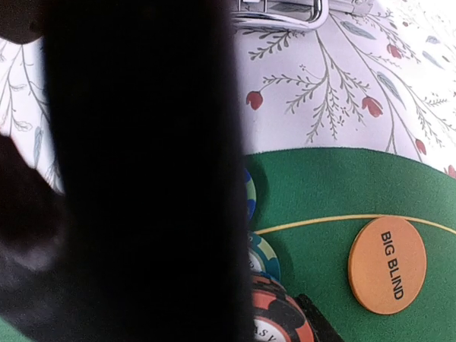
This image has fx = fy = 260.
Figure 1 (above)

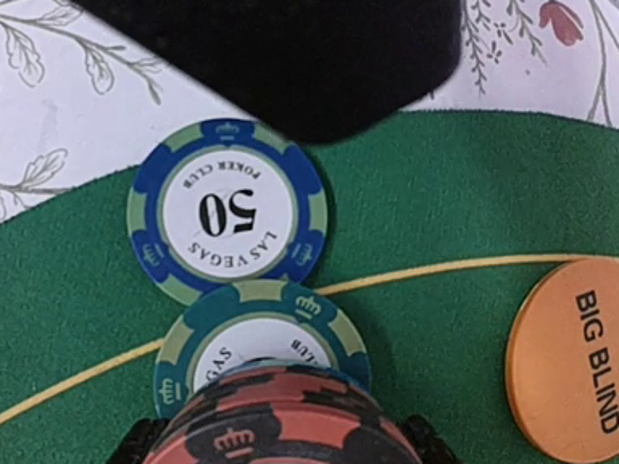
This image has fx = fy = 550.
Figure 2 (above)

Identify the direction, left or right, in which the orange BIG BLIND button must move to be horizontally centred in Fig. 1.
left

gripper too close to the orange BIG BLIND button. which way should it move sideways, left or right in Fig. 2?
left

